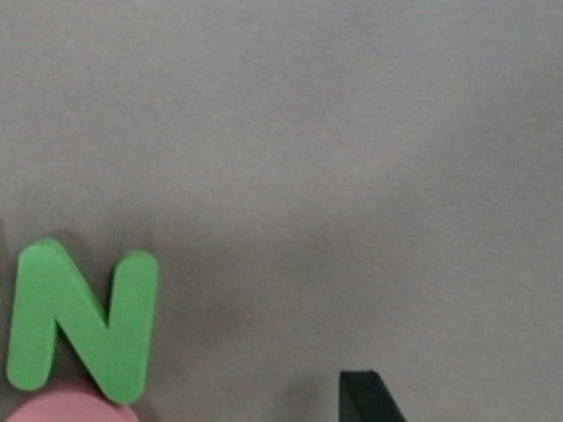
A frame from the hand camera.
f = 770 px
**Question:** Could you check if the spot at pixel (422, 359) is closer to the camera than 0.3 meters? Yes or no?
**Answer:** Yes.

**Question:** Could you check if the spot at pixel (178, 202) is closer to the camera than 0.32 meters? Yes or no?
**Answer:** Yes.

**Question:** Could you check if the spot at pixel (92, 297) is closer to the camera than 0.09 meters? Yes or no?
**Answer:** No.

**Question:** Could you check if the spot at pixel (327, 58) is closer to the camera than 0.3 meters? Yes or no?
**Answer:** Yes.

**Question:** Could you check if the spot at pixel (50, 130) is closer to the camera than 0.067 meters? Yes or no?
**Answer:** No.

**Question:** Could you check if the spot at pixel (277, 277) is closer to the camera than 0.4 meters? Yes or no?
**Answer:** Yes.

